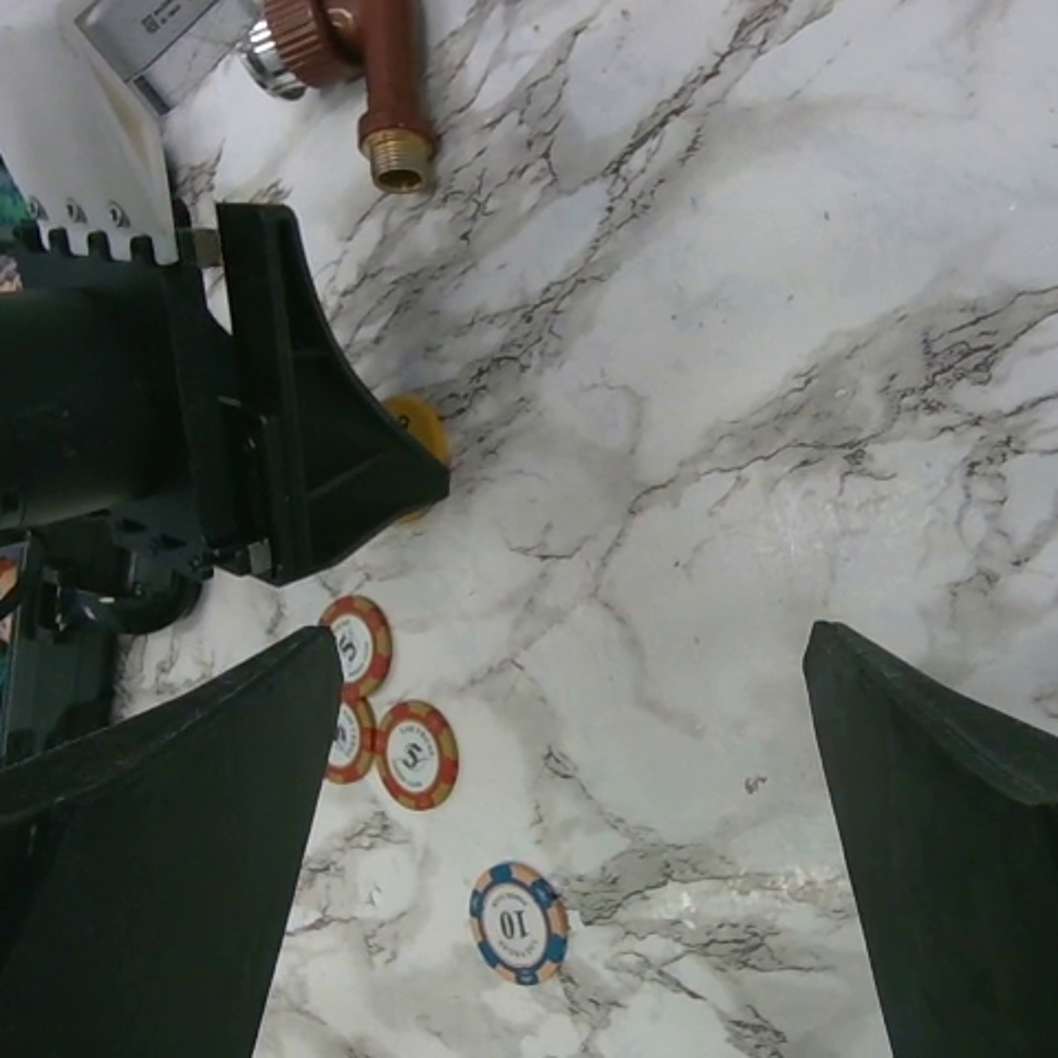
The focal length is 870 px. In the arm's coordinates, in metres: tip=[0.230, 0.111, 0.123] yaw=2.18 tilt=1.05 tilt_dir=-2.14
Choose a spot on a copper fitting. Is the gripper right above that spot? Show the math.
Copper fitting: at (371, 67)
Where the gripper would land: (807, 620)
Offset right in the picture ≈ -0.144 m
Offset up in the picture ≈ 0.196 m
Picture right, in the arm's axes = (cos(yaw), sin(yaw)) = (cos(2.18), sin(2.18)) = (-0.572, 0.820)
Picture up, in the arm's axes = (-sin(yaw), cos(yaw)) = (-0.820, -0.572)
Move = offset right × picture right + offset up × picture up = -0.144 × (-0.572, 0.820) + 0.196 × (-0.820, -0.572) = (-0.078, -0.230) m
Target = tip + move = (0.230, 0.111) + (-0.078, -0.230) = (0.152, -0.119) m
Length of the move = √((-0.078)² + (-0.230)²) = 0.243 m
Lined up (within 0.02 m)? 0.243 ≥ 0.02, so no
